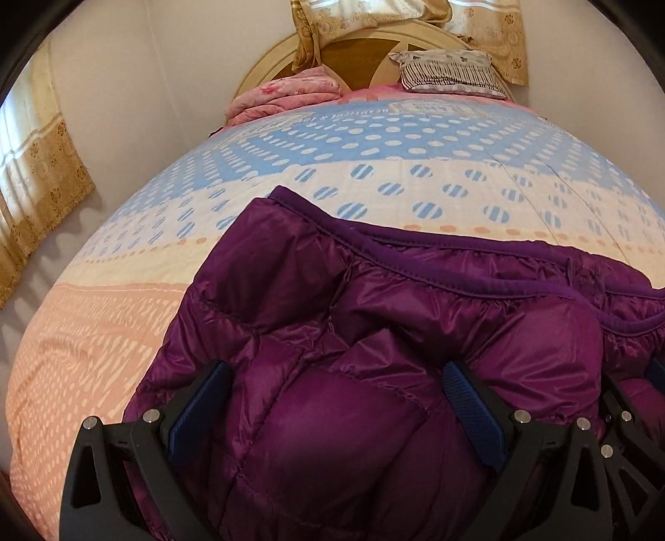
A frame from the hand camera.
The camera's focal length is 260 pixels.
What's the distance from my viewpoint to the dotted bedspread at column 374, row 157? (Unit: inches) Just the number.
12.9

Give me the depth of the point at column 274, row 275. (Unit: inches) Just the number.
4.1

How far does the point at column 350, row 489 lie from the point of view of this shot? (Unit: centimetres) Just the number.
6.6

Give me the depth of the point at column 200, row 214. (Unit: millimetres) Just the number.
311

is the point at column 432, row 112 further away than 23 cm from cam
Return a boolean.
True

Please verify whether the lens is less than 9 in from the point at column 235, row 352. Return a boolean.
True

